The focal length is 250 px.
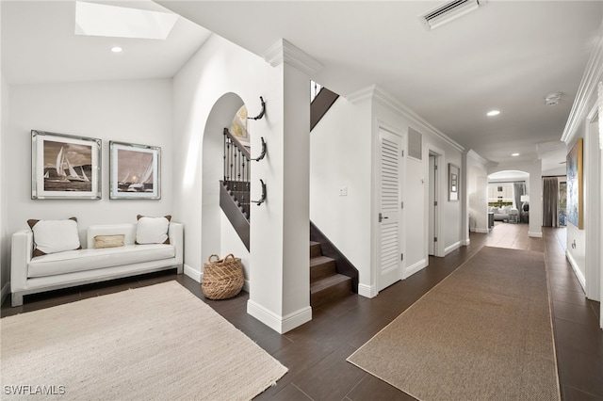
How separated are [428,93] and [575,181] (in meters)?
2.83

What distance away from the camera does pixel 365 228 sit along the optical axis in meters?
2.92

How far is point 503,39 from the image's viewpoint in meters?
1.94

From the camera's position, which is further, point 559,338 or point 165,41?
point 165,41

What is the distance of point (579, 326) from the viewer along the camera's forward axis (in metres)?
2.27

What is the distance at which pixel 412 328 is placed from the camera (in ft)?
7.11

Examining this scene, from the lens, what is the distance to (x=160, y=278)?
358 centimetres

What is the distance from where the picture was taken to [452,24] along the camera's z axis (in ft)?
5.88

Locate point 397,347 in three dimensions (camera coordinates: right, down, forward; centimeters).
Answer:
(72, 111, 189)

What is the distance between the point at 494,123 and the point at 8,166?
22.6 feet

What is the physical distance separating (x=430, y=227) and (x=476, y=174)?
196 inches

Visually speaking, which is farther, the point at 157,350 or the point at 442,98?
the point at 442,98

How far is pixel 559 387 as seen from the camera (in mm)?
1514

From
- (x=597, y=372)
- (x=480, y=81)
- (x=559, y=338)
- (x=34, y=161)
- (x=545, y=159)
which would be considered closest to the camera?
(x=597, y=372)

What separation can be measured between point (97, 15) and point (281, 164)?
9.14 ft

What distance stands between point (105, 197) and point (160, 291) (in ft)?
6.29

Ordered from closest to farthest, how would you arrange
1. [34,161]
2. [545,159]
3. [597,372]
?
[597,372] < [34,161] < [545,159]

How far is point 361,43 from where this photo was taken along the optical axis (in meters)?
2.03

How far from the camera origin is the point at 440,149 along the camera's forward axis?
4.86 meters

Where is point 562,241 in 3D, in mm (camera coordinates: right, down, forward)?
(7218, 1131, 6914)

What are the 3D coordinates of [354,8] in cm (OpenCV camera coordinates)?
(35, -127, 166)

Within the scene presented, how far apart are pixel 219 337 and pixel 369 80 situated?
2.83 meters

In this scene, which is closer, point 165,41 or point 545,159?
point 165,41
